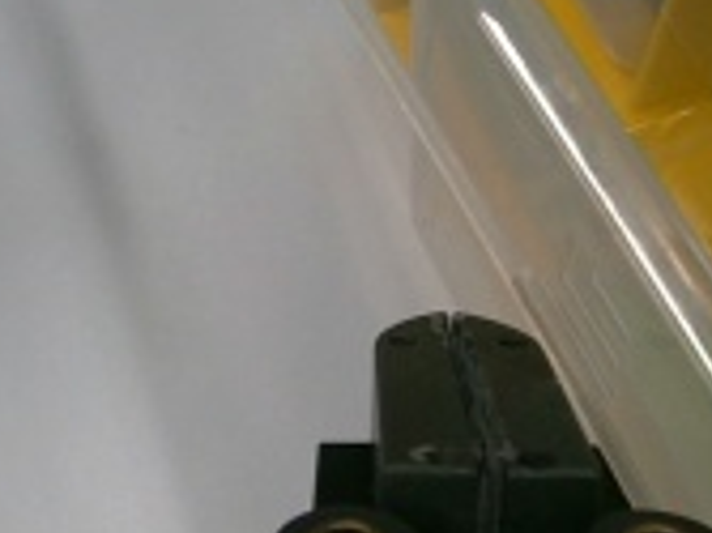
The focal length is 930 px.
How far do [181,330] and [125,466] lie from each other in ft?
0.155

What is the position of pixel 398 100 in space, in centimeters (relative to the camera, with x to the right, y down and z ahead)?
(1.5, -6.0, 33.9)

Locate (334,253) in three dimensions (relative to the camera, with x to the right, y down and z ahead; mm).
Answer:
(-7, -4, 312)

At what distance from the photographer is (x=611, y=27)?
182 millimetres

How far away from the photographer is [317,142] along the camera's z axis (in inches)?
13.07

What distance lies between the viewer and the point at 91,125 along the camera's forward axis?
1.109 ft

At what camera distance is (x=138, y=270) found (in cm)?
31.1

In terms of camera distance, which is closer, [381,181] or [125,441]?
[125,441]

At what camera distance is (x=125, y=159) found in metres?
0.331

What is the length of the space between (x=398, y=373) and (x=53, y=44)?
0.291 metres

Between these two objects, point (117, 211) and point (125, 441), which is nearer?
point (125, 441)

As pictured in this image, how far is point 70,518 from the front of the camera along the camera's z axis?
0.900 feet

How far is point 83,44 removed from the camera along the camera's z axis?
354 mm

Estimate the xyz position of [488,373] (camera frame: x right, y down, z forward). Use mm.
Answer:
(15, 12, 107)

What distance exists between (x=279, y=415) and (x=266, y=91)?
0.124 meters

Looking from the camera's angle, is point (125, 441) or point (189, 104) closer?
point (125, 441)

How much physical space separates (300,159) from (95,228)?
74 millimetres

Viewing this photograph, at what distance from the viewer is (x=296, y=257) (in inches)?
12.25

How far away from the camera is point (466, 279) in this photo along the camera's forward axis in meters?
0.299

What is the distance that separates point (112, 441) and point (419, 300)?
0.351ft

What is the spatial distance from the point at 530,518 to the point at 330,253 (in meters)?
0.234
